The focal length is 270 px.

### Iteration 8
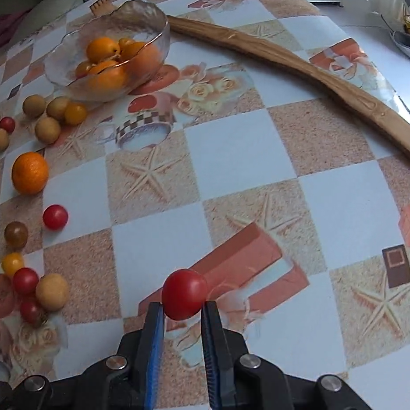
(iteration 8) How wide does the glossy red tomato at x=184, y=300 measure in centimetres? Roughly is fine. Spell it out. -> two centimetres

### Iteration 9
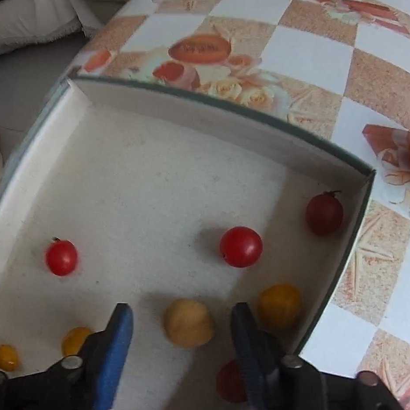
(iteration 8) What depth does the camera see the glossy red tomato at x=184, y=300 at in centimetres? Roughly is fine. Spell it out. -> eleven centimetres
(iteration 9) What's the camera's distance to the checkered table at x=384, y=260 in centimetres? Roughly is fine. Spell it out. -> eleven centimetres
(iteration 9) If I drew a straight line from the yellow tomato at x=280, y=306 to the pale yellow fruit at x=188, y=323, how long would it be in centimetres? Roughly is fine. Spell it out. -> four centimetres
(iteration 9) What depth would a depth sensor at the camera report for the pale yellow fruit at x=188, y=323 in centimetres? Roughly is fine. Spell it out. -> twelve centimetres
